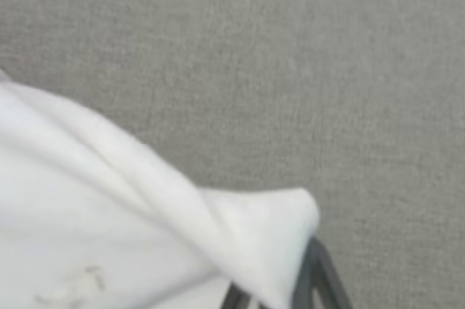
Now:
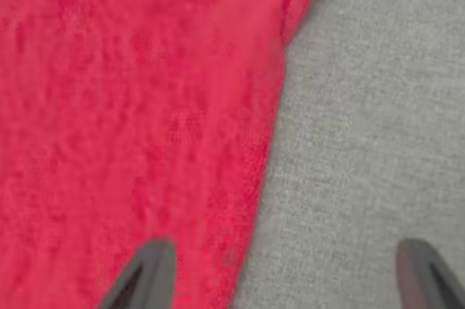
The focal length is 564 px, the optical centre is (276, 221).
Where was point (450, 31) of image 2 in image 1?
out of view
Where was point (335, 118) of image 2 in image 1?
out of view
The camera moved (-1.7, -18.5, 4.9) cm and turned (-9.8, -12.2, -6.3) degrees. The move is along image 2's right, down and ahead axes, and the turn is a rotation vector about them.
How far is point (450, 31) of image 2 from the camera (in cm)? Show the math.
In image 1: out of view, so can't triangulate
Depth ≈ 23.4 cm
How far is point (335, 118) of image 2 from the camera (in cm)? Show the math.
In image 1: out of view, so can't triangulate
Depth ≈ 22.5 cm
